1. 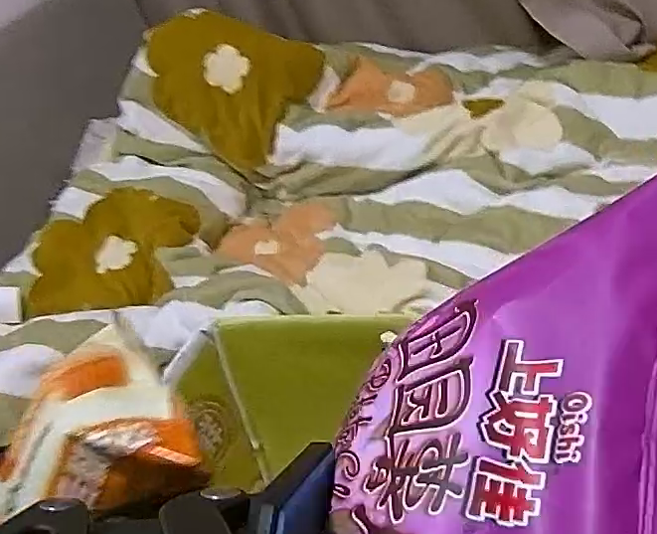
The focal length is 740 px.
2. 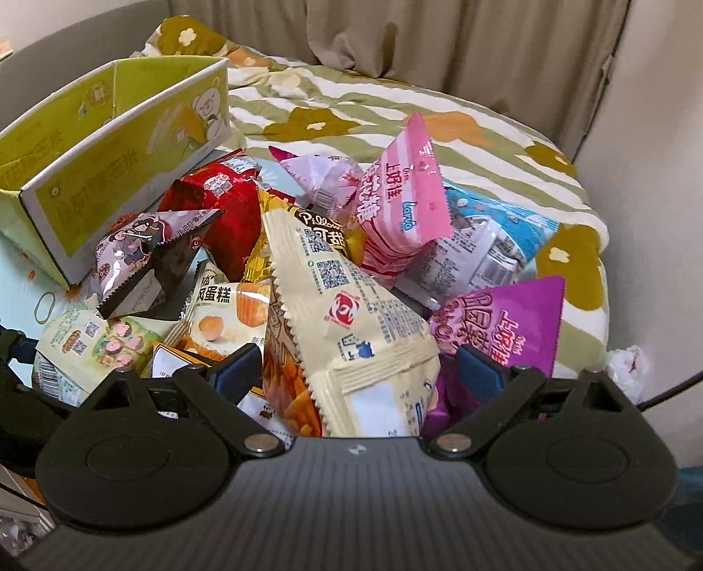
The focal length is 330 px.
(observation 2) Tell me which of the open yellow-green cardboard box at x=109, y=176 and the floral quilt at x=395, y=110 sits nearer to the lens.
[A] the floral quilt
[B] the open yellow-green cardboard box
B
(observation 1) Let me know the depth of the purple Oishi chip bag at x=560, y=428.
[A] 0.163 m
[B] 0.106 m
B
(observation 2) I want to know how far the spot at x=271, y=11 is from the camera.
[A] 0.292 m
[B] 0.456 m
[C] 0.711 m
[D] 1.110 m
D
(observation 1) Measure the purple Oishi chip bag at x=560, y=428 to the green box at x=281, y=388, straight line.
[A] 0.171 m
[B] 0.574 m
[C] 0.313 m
C
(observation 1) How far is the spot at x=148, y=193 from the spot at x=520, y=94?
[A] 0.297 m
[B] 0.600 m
B
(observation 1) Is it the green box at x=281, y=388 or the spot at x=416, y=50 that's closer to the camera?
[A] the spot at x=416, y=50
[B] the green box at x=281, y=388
B
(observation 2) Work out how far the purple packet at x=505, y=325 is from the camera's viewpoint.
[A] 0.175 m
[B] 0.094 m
A
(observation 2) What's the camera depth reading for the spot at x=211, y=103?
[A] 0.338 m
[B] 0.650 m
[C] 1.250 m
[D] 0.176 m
A
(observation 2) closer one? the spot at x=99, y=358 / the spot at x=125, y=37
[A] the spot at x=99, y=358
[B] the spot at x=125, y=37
A
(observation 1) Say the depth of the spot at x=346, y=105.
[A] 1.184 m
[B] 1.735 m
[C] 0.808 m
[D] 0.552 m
A
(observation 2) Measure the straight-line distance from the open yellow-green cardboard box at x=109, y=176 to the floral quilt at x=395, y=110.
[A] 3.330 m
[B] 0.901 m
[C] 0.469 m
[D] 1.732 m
B
